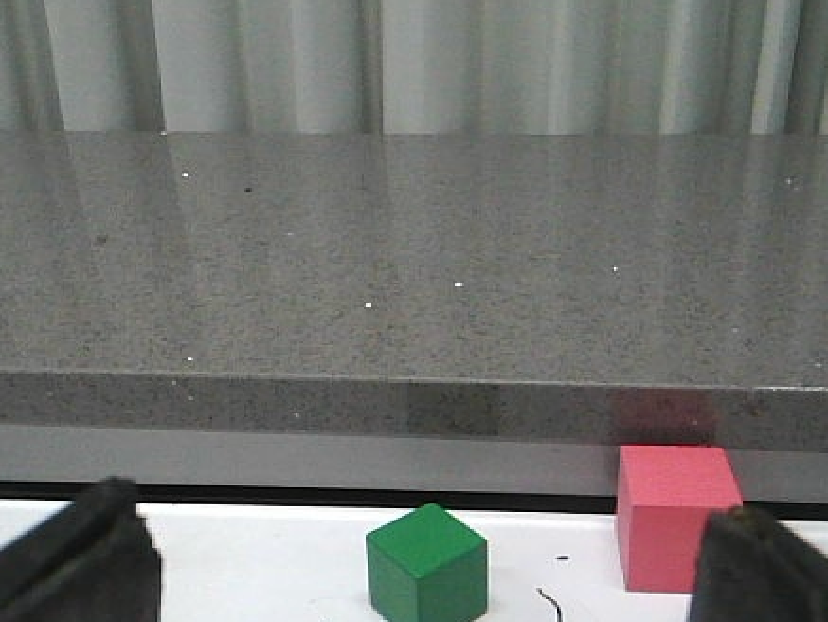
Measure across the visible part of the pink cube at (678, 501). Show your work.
Physical size: about 8.1 cm
Opposite edges: (678, 446), (678, 590)
Size in the image = 590 - 446 = 144 px
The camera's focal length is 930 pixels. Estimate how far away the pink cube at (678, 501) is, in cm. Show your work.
Distance from the camera = focal length * physical size / size in the image = 930 * 8.1 / 144 = 52.3 cm
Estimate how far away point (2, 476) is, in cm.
62.4
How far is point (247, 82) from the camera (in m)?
1.172
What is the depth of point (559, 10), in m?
1.067
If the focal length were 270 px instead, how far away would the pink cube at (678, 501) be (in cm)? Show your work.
Distance from the camera = focal length * physical size / size in the image = 270 * 8.1 / 144 = 15.2 cm
